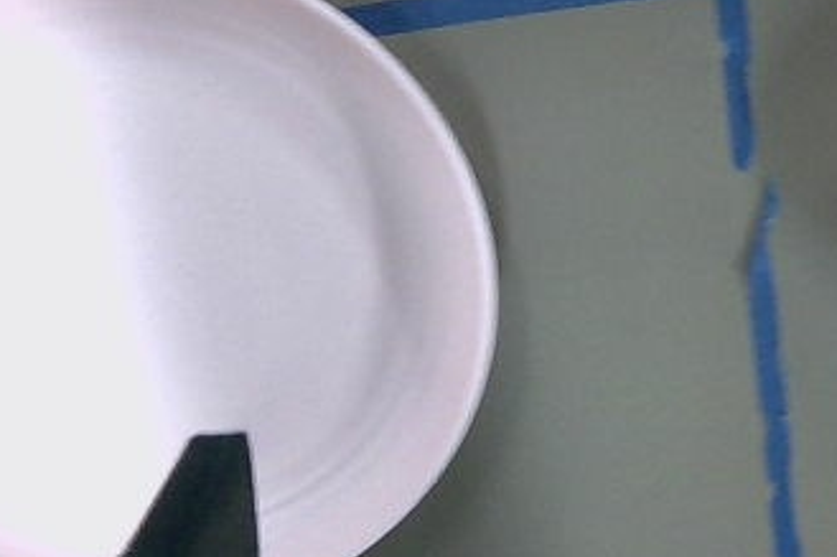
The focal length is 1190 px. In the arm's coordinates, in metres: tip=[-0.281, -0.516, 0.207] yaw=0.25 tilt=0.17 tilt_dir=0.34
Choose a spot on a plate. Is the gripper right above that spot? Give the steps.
Plate: pixel (100, 202)
Spot straight below the gripper: (471, 196)
Error right in the image: about -0.104 m
Error up in the image: about -0.001 m
Image right, in the arm's axes = (cos(yaw), sin(yaw)) = (cos(0.25), sin(0.25)) = (0.969, 0.247)
Image up, in the arm's axes = (-sin(yaw), cos(yaw)) = (-0.247, 0.969)
Move = error right * image right + error up * image up = -0.104 * (0.969, 0.247) + (-0.001) * (-0.247, 0.969) = (-0.101, -0.027) m
Target = tip + move = (-0.281, -0.516) + (-0.101, -0.027) = (-0.382, -0.543) m
Distance to move = sqrt((-0.101)^2 + (-0.027)^2) = 0.105 m
Lined up (within 0.02 m)? 0.105 >= 0.02, so no
